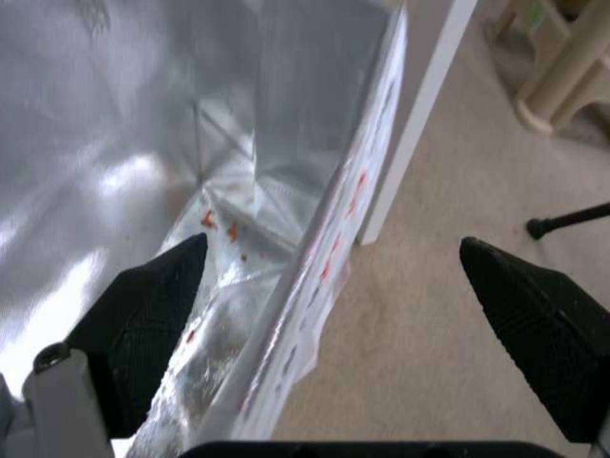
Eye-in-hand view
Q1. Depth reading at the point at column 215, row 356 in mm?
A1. 336

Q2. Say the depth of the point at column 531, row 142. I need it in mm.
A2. 634

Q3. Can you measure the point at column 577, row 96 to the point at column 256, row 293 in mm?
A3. 744

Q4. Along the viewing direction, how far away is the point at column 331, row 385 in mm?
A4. 346

